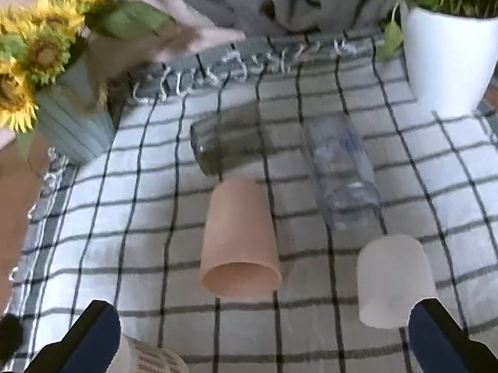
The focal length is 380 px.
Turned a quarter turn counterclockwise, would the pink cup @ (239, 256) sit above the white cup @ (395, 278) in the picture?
no
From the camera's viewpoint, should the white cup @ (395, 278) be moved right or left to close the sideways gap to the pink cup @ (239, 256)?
left
